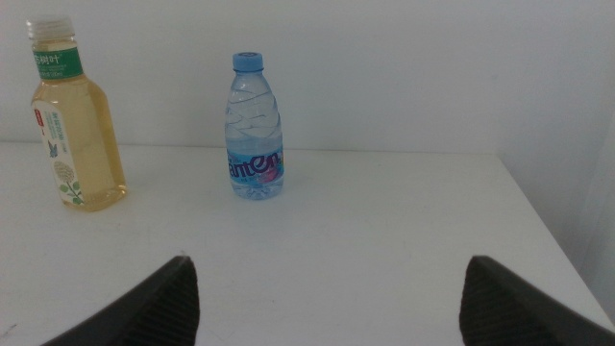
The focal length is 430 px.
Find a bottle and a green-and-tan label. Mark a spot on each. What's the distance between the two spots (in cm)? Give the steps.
Bottle: pixel (69, 99), depth ≈ 44.0 cm
Green-and-tan label: pixel (59, 63), depth ≈ 42.6 cm
Offset across the image ≈ 3.2 cm
Depth offset = 44.0 - 42.6 = 1.4 cm
Total distance = sqrt(offset across the image^2 + depth offset^2) = sqrt(3.2^2 + 1.4^2) = 3.5 cm
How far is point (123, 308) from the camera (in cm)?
8.7
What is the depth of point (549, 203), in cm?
66.0
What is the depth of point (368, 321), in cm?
34.4
